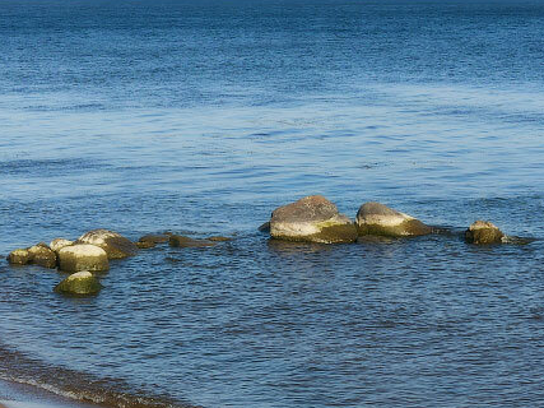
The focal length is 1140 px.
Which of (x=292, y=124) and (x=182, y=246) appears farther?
(x=292, y=124)

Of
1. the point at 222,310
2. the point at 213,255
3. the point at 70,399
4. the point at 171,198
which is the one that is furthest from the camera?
the point at 171,198

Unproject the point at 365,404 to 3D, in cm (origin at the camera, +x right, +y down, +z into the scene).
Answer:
(181, 391, 2196)

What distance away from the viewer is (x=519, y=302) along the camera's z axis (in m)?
28.8

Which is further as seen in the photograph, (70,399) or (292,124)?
(292,124)

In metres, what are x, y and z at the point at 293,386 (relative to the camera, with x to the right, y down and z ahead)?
(0.45, 3.75, 23.17)

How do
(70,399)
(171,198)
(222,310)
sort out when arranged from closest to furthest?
1. (70,399)
2. (222,310)
3. (171,198)

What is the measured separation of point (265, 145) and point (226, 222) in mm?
16273

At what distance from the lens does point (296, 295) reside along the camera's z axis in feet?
99.4

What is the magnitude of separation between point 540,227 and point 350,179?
1117cm

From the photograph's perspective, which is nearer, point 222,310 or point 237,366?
point 237,366

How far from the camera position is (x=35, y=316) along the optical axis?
28752 mm

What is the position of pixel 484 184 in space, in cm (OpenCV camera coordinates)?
(852, -79, 4511)

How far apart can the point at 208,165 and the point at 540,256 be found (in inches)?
797

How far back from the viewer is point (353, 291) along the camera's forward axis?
3047 cm

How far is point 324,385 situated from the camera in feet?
76.0

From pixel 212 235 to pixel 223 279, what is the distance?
558cm

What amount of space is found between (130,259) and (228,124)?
29.9m

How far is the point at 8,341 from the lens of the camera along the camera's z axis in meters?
26.7

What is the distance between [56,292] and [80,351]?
5.26 meters

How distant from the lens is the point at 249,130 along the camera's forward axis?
60817mm

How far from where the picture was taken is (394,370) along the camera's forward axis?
942 inches

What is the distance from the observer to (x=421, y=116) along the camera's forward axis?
6625 cm
